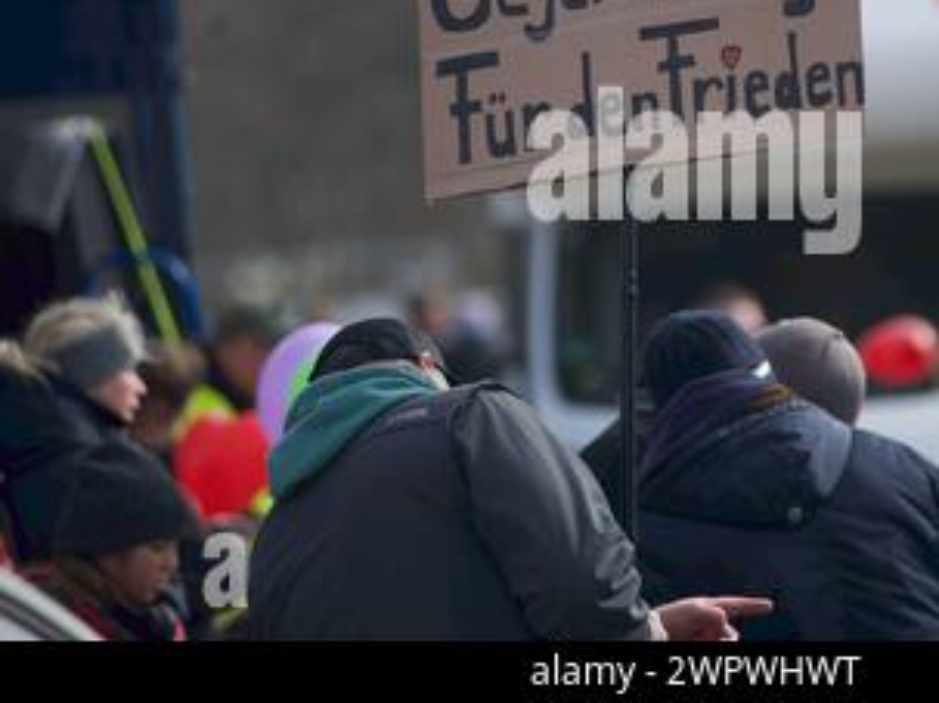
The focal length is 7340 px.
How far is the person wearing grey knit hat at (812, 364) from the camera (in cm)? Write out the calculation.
Edges: (757, 334), (865, 399)
Real span ≈ 19.1 cm
Apparent span = √((865 − 757)² + (399 − 334)²) = 126 px
Distance from the camera = focal length × real span ÷ apparent span = 7340 × 19.1 ÷ 126 = 1112.7 cm
